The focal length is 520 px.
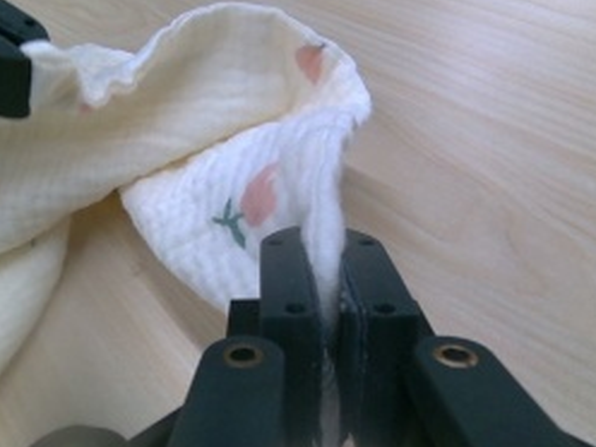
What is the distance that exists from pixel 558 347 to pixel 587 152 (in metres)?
0.079

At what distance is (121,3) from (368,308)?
0.349 meters

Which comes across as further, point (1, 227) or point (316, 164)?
point (1, 227)

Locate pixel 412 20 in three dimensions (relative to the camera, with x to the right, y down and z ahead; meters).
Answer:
(0.057, -0.101, 0.267)

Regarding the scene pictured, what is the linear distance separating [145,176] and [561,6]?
204mm

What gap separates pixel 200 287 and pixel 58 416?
0.061 m

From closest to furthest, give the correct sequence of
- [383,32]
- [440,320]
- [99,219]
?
[440,320], [99,219], [383,32]

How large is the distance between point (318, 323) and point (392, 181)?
12.7 centimetres

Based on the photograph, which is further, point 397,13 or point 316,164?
point 397,13

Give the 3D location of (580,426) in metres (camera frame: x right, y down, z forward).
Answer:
(0.070, 0.050, 0.131)

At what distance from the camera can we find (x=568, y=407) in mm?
135

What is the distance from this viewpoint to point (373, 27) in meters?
0.270

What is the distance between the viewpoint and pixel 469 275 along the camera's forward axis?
0.165m

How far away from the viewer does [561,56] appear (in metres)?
0.226

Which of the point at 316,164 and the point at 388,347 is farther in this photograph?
the point at 316,164

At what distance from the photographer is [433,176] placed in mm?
195

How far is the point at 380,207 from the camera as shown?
0.190 meters

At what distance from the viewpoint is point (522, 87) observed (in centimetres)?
21.8

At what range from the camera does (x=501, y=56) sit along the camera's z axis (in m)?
0.234

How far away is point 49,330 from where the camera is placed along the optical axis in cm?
18.3

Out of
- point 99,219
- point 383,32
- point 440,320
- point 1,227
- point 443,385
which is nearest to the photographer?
point 443,385

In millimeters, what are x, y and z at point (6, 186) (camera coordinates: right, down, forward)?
(-101, -13, 175)

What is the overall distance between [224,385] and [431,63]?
21.1cm
